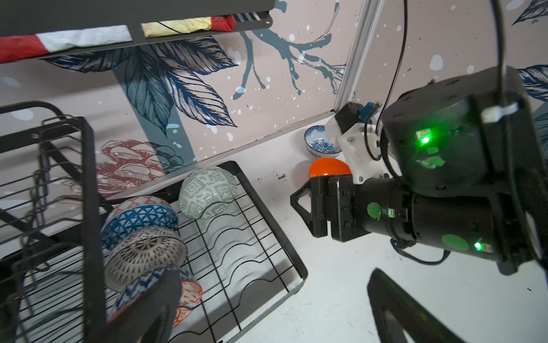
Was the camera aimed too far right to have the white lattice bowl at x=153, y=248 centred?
yes
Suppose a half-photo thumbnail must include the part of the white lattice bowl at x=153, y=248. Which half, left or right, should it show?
left
